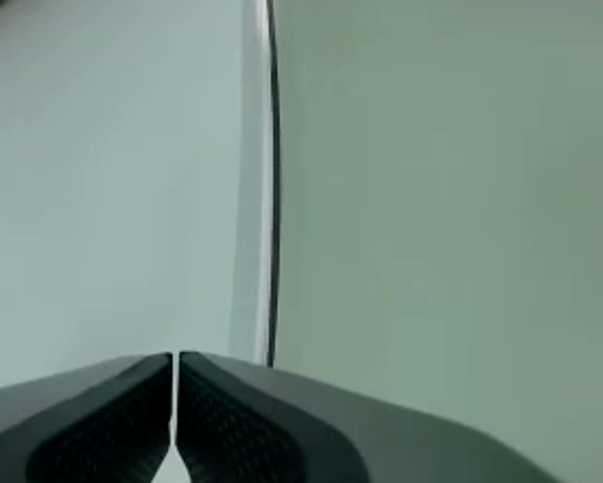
Input: For this image, determine the depth of the point at (92, 300).
A: 61.8 centimeters
B: 8.5 centimeters
C: 16.5 centimeters
D: 31.9 centimeters
Output: A
Input: From the camera's point of view, which is nearer: the point at (276, 66) or the point at (134, 130)?
A: the point at (276, 66)
B: the point at (134, 130)
Output: B
Input: What's the distance from my viewpoint to the point at (407, 186)?
A: 69.6 centimeters
B: 101.6 centimeters
C: 32.7 centimeters
D: 47.7 centimeters
Output: A
Input: Looking at this photo, what's the depth of the point at (239, 195)?
A: 28.4 centimeters
B: 59.5 centimeters
Output: B
Input: Please determine how far apart the point at (407, 186) and the point at (92, 300) are.
A: 70.5 centimeters
B: 39.2 centimeters
Output: A
Input: I need to know if the point at (3, 304) is closer than 28 centimeters to the camera.
A: Yes
B: No
Output: B
Input: From where this photo was taken, how far away is the point at (88, 263)?
A: 63.8 centimeters
B: 33.5 centimeters
Output: A
Input: What's the 3D distance the point at (239, 195) to the point at (276, 66)?
A: 42.3 centimeters
B: 80.7 centimeters
Output: A
